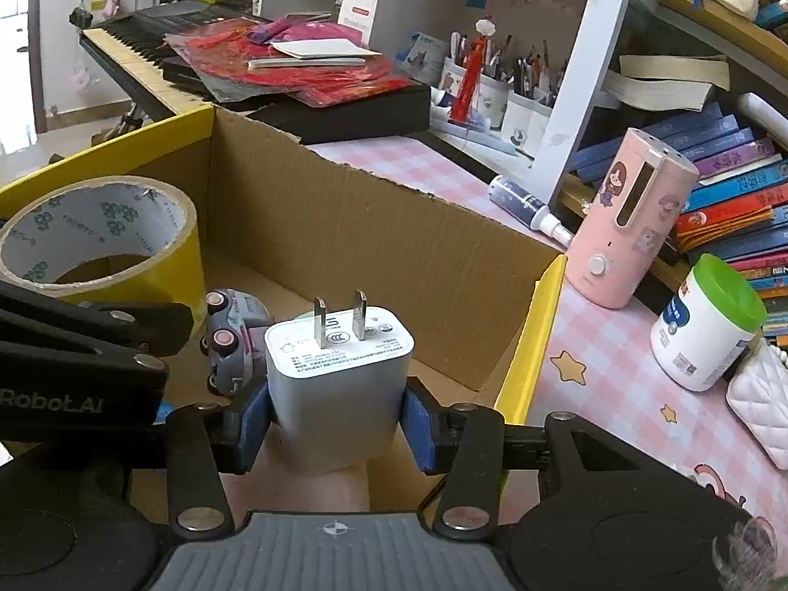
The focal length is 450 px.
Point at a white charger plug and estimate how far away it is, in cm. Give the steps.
Position in the image: (336, 368)
Edges: (271, 397), (408, 363)
Size in pixels = √((408 − 271)² + (397 − 363)²) = 141 px
Real size ≈ 3.8 cm
Depth = focal length × real size ÷ size in pixels = 450 × 3.8 ÷ 141 = 12.1 cm
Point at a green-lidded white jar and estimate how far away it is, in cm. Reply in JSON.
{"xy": [715, 313], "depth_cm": 27.8}
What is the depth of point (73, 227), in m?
0.19
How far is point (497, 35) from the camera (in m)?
0.73
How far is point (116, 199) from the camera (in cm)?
18.8
